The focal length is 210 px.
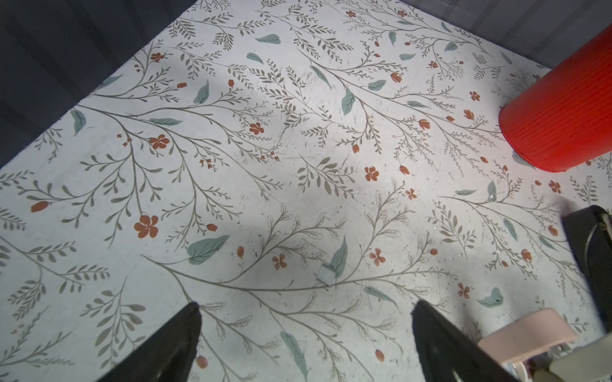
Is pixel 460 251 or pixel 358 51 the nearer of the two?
pixel 460 251

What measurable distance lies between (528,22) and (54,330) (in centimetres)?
68.3

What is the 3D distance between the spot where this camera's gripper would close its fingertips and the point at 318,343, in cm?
8.9

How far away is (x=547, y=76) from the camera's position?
246 millimetres

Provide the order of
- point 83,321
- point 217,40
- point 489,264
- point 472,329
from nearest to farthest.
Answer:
1. point 83,321
2. point 472,329
3. point 489,264
4. point 217,40

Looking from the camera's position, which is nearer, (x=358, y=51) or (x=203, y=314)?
(x=203, y=314)

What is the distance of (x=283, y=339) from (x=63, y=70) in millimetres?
338

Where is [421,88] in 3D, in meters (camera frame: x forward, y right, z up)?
(0.289, 0.155, 0.130)

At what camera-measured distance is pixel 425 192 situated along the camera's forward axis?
22.8cm

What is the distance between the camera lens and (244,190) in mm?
197

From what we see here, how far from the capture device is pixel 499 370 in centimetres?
6.0

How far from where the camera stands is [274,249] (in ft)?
0.60

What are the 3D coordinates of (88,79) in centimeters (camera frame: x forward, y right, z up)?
(25.4, -25.8, 12.3)

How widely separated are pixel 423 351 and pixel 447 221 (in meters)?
0.17

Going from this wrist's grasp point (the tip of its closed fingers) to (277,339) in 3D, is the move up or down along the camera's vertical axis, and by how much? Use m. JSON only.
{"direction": "down", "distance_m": 0.052}

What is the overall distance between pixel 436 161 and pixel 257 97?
21.4 cm

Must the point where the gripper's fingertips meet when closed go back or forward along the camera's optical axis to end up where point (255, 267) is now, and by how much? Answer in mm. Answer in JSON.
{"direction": "forward", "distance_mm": 81}

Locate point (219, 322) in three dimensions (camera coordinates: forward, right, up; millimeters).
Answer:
(157, -64, -90)

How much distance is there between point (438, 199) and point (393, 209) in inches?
2.19

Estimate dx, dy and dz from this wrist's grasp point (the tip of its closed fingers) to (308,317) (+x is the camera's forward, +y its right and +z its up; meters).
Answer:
(0.073, 0.002, -0.041)

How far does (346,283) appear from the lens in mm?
181

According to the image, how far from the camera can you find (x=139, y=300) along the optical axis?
0.507 feet

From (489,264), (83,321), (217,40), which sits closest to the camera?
(83,321)

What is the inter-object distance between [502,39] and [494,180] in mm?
318

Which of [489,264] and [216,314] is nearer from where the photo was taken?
[216,314]

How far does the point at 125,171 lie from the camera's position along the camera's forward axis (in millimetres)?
187

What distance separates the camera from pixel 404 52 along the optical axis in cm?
31.3
